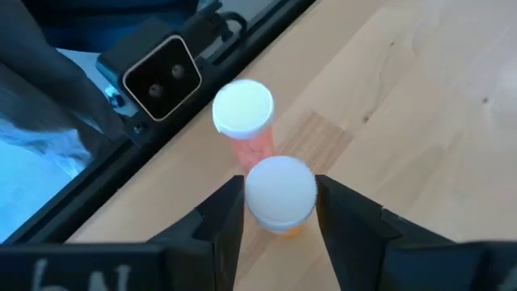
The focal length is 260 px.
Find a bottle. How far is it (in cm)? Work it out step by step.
Pixel: (243, 106)
Edges: (226, 135), (273, 104)
Size in pixels = sqrt((273 - 226)^2 + (135 - 104)^2) = 56 px
Real size: about 2.4 cm
Depth = focal length * real size / size in pixels = 260 * 2.4 / 56 = 11.1 cm
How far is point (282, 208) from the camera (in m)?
0.092
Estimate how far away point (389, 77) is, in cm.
18.3
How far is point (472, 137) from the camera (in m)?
0.157
